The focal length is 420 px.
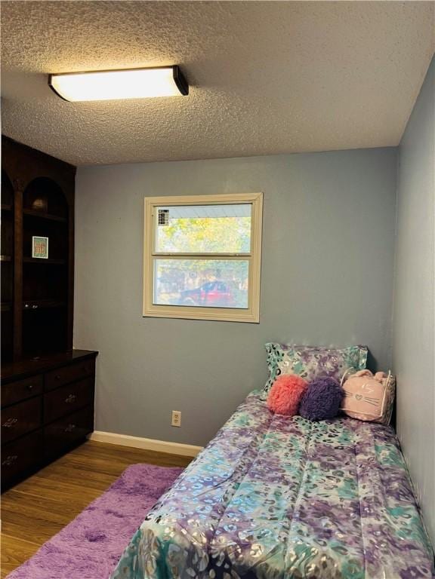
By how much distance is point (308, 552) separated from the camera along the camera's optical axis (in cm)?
142

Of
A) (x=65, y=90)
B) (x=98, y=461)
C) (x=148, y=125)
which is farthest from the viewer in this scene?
(x=98, y=461)

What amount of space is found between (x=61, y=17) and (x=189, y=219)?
2.04m

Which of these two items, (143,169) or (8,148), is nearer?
(8,148)

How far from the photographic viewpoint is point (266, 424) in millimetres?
2555

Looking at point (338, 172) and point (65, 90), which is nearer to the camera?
point (65, 90)

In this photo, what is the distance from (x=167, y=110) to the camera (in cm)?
238

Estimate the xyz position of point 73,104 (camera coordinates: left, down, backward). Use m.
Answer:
(0.80, -1.03, -2.34)

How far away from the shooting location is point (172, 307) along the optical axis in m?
3.53

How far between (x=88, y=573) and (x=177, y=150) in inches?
106

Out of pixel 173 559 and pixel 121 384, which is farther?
pixel 121 384

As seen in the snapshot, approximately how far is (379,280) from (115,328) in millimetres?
2205

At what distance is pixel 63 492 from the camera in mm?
2830

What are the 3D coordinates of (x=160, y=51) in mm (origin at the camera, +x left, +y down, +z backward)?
(238, -996, -1754)

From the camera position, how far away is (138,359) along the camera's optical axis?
143 inches

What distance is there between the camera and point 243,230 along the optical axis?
3.36 m

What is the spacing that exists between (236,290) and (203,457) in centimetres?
157

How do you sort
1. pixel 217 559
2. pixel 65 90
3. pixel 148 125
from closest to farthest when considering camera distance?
pixel 217 559 < pixel 65 90 < pixel 148 125

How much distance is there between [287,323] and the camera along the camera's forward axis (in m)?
3.23

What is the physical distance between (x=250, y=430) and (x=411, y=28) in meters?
2.06

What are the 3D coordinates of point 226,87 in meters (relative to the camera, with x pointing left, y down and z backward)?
(-0.04, -1.00, -2.07)

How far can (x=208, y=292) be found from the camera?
3.47m

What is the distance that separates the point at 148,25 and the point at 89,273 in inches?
98.7
